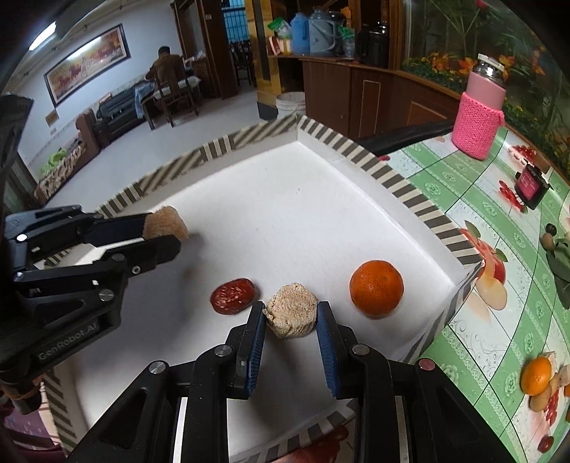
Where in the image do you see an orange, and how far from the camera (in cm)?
(376, 287), 11.1 cm

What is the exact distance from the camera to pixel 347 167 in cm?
18.4

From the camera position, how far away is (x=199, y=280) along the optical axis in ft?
0.48

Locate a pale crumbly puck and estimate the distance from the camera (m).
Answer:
(292, 313), 0.115 m

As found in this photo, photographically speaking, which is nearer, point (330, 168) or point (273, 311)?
point (273, 311)

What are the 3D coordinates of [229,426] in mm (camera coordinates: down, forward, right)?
(99, 95, -33)

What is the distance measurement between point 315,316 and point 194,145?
2.25 meters

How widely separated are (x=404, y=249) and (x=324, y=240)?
62 mm

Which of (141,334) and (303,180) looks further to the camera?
(303,180)

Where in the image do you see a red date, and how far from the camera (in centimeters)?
(232, 295), 12.5 centimeters

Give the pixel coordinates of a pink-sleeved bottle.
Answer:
(479, 114)

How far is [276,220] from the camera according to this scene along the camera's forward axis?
0.17 meters

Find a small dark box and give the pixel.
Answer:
(531,185)

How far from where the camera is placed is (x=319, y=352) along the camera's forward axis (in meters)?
0.12

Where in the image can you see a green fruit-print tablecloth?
(492, 249)

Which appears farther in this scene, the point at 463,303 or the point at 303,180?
the point at 303,180

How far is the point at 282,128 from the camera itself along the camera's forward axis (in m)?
0.20

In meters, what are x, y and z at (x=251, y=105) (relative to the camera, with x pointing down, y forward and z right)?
(-1.896, 2.329, -0.451)

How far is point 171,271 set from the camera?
0.15 metres

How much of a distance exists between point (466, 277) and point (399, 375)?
0.10 m

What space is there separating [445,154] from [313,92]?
133.9cm

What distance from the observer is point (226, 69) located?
236.9 cm

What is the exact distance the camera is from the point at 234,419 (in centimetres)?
9.7
